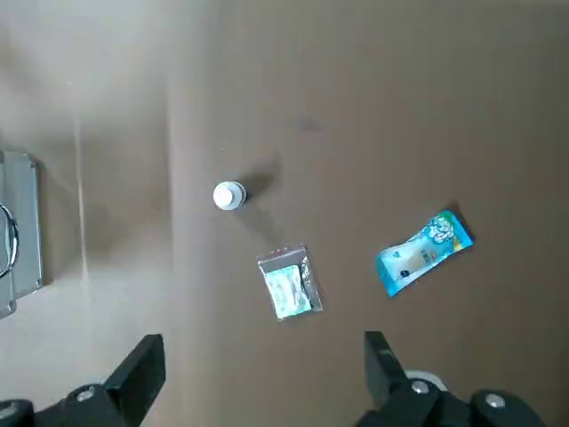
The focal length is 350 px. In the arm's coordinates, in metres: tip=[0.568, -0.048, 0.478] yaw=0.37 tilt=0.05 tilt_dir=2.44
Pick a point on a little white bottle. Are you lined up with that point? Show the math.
Little white bottle: pixel (228, 197)
Going straight down, the gripper lands at: (288, 226)
Error right in the image ≈ -0.087 m
Error up in the image ≈ 0.055 m
Image right, in the arm's axes = (cos(yaw), sin(yaw)) = (cos(0.37), sin(0.37)) = (0.932, 0.362)
Image up, in the arm's axes = (-sin(yaw), cos(yaw)) = (-0.362, 0.932)
Move = error right × image right + error up × image up = -0.087 × (0.932, 0.362) + 0.055 × (-0.362, 0.932) = (-0.101, 0.020) m
Target = tip + move = (0.568, -0.048) + (-0.101, 0.020) = (0.467, -0.028) m
Length of the move = √((-0.101)² + 0.020²) = 0.103 m
Lined up (within 0.02 m)? 0.103 ≥ 0.02, so no
